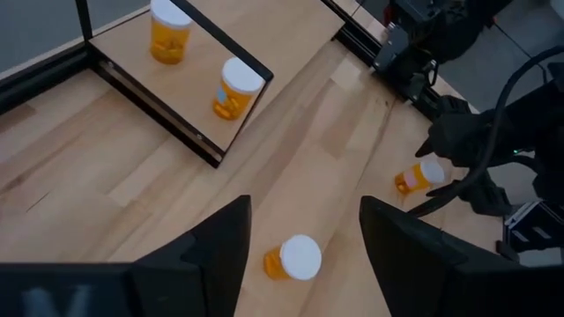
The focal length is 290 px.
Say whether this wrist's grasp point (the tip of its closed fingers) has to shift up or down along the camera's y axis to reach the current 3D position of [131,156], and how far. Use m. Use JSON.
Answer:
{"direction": "up", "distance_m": 0.025}

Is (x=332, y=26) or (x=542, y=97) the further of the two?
(x=332, y=26)

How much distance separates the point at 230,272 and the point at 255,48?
1.309 feet

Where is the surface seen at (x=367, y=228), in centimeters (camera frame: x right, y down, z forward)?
(2.9, 2.3, 9.9)

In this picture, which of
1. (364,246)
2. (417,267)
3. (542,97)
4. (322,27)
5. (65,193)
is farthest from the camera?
(322,27)

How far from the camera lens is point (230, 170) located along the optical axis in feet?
1.231

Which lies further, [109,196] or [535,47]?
[535,47]

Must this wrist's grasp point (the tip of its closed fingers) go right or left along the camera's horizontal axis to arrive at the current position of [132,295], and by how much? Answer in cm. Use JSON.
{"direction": "left", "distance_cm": 2.8}

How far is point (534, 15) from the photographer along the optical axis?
4327mm

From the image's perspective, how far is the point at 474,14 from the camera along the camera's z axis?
0.459 metres

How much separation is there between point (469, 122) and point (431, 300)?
0.360 m

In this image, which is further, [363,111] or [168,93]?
[363,111]

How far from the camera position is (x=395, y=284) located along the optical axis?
0.268ft

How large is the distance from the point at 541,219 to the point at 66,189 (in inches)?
36.25

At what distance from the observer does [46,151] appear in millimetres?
294

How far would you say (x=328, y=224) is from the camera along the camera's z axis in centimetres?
40.7

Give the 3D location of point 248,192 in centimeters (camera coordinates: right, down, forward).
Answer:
(-4.6, 4.0, 37.4)

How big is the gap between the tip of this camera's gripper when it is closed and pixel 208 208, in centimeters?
25.7

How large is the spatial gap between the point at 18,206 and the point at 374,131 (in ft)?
1.671

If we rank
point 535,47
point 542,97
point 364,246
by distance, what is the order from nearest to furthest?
point 542,97 → point 364,246 → point 535,47

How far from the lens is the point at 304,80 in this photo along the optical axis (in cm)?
51.0

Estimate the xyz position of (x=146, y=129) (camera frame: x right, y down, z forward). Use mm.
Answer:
(-168, -40, 349)

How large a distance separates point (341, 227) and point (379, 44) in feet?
1.453

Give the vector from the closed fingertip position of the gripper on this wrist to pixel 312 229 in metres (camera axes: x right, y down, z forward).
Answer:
(0.029, 0.074, 0.283)

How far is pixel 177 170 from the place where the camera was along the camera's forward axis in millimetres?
345

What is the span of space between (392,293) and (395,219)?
2.2cm

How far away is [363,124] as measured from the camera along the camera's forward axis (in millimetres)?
530
